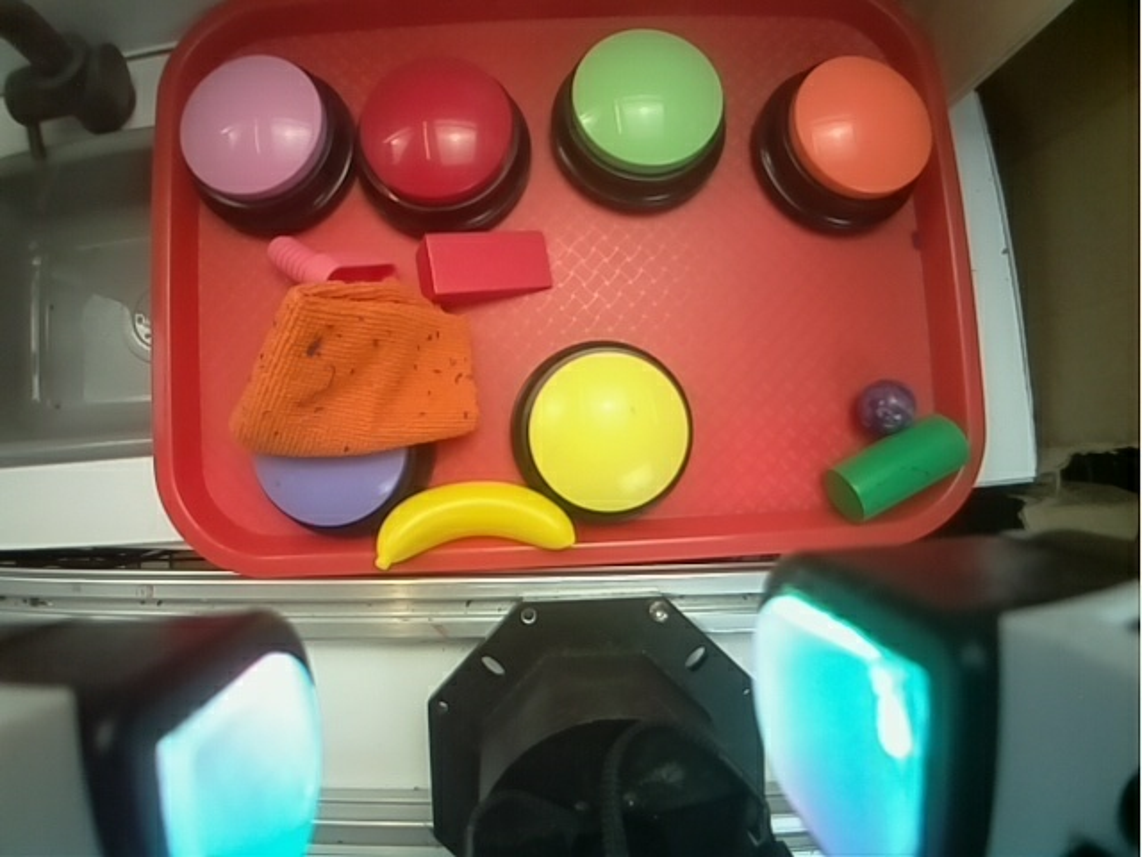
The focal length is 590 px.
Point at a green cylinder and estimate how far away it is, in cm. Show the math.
Position in the image: (896, 470)
Opposite edges: (832, 502), (963, 432)
Span in the image = sqrt((963 - 832)**2 + (502 - 432)**2) = 149 px
True span ~ 6.9 cm
Distance from the camera = focal length * true span / span in the image = 590 * 6.9 / 149 = 27.3 cm
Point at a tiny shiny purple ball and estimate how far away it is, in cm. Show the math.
Position in the image: (885, 407)
Opposite edges: (857, 421), (912, 394)
Span in the image = sqrt((912 - 857)**2 + (421 - 394)**2) = 61 px
True span ~ 2.7 cm
Distance from the camera = focal length * true span / span in the image = 590 * 2.7 / 61 = 26.1 cm
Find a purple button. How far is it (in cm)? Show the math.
Position in the image: (331, 484)
Opposite edges: (266, 494), (401, 487)
Span in the image = sqrt((401 - 266)**2 + (494 - 487)**2) = 135 px
True span ~ 6.4 cm
Distance from the camera = focal length * true span / span in the image = 590 * 6.4 / 135 = 28.0 cm
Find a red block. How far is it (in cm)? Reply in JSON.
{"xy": [484, 266], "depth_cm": 29.3}
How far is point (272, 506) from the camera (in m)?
0.30
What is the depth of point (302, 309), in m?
0.21
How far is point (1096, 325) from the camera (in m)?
0.27
